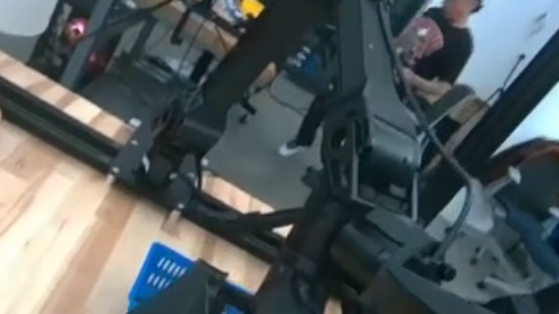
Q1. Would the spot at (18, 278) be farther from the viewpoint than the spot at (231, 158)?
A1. No.

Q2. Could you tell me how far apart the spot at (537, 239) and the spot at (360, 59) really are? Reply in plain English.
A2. About 444.9 cm apart.

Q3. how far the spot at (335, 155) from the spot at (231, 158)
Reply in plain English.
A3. I'd say 293.7 cm.

